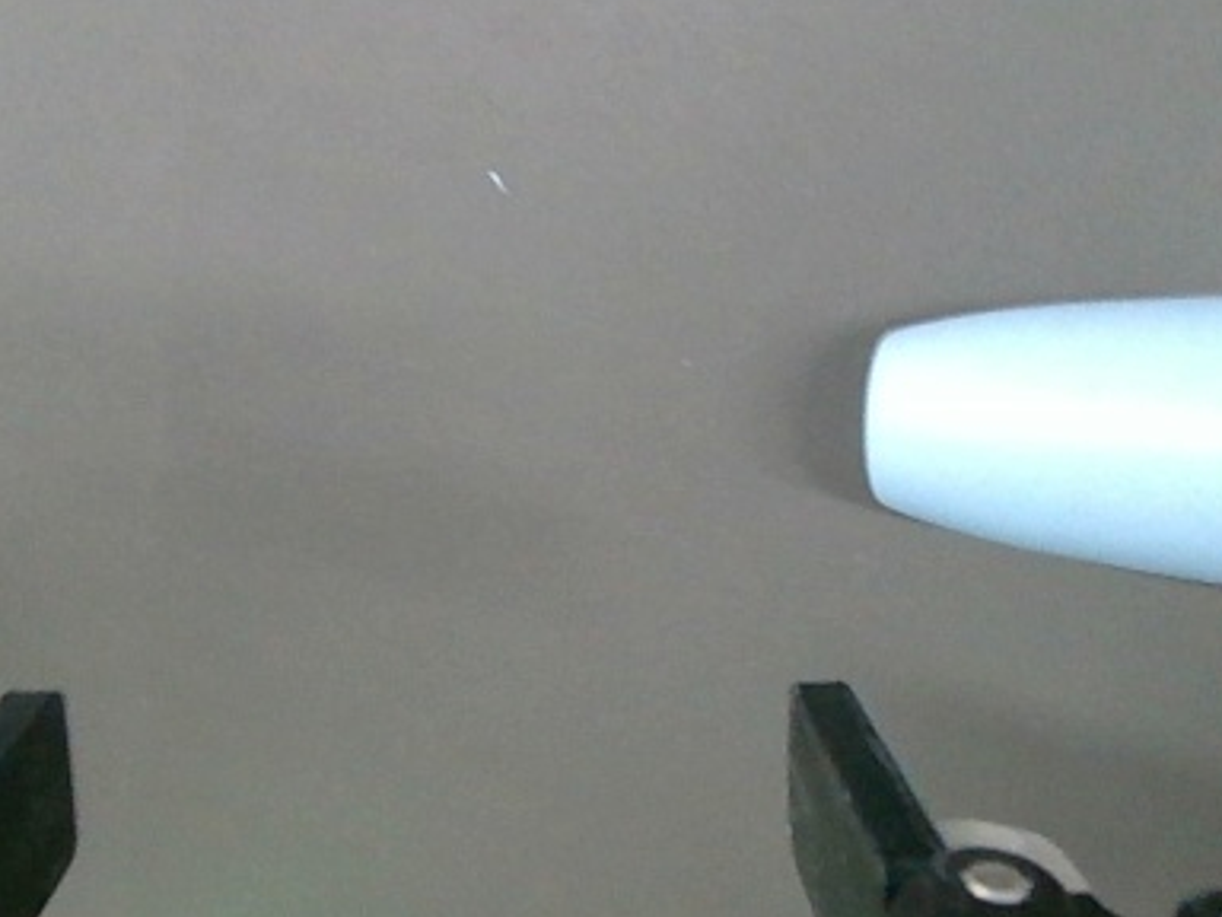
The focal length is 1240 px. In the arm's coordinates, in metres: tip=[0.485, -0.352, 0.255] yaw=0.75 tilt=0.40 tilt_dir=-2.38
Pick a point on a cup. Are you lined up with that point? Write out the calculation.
Cup: pixel (1093, 440)
Going straight down, the gripper lands at: (798, 412)
Offset right in the image ≈ 0.087 m
Offset up in the image ≈ 0.008 m, ignoring height (the point only appears below the landing spot because of the viewpoint)
Image right, in the arm's axes = (cos(yaw), sin(yaw)) = (cos(0.75), sin(0.75)) = (0.732, 0.682)
Image up, in the arm's axes = (-sin(yaw), cos(yaw)) = (-0.682, 0.732)
Move = offset right × image right + offset up × image up = 0.087 × (0.732, 0.682) + 0.008 × (-0.682, 0.732) = (0.058, 0.065) m
Target = tip + move = (0.485, -0.352) + (0.058, 0.065) = (0.543, -0.287) m
Distance to move = √(0.058² + 0.065²) = 0.087 m
Lined up (within 0.02 m)? 0.087 ≥ 0.02, so no
